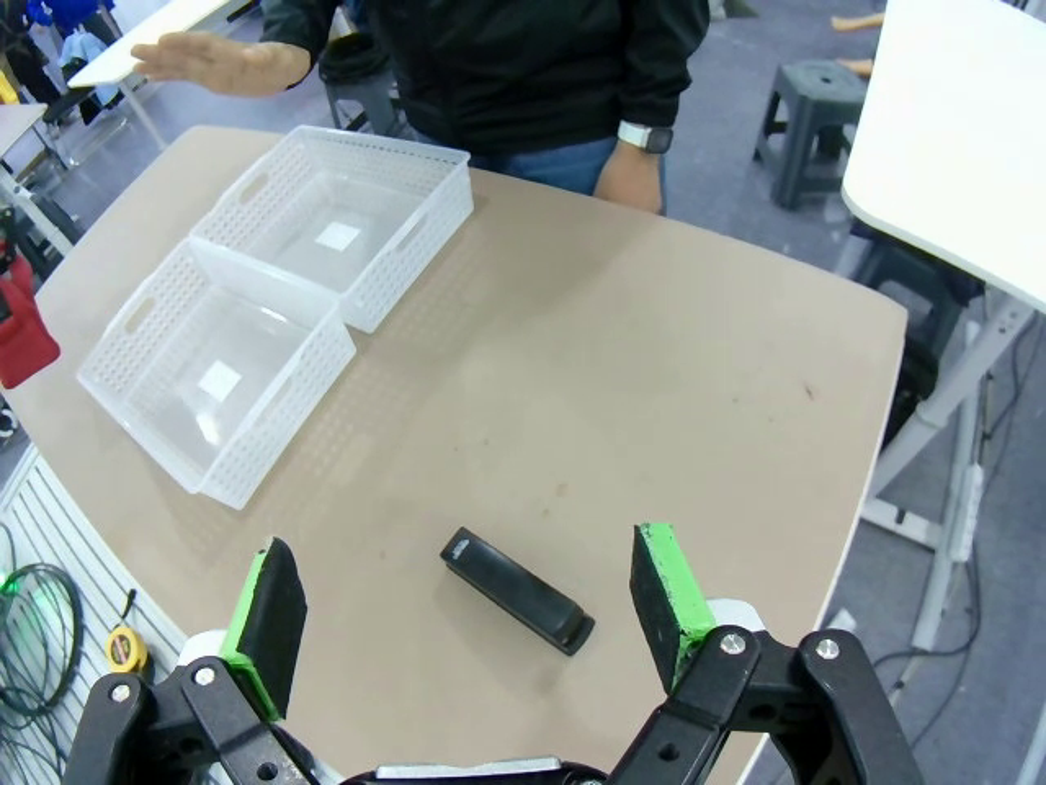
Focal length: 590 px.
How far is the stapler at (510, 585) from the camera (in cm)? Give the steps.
Real size ≈ 11.9 cm
Opposite edges: (448, 541), (585, 639)
Size in the image = √((585 − 448)² + (639 − 541)²) = 168 px
Depth = focal length × real size / size in the image = 590 × 11.9 / 168 = 41.8 cm
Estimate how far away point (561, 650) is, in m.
0.38
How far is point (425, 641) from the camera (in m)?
0.42
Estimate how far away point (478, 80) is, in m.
0.60
